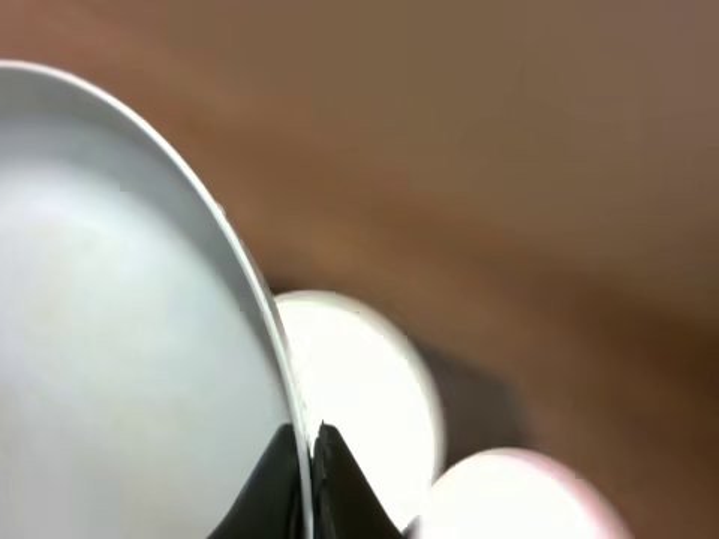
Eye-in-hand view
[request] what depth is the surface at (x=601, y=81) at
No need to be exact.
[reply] approximately 0.48 m
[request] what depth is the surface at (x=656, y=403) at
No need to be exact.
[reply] approximately 0.58 m
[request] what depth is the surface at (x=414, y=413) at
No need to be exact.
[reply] approximately 0.38 m
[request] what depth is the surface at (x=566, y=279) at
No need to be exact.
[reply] approximately 0.62 m
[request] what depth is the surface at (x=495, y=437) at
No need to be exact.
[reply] approximately 0.43 m
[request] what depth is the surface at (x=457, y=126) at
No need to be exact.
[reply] approximately 0.53 m
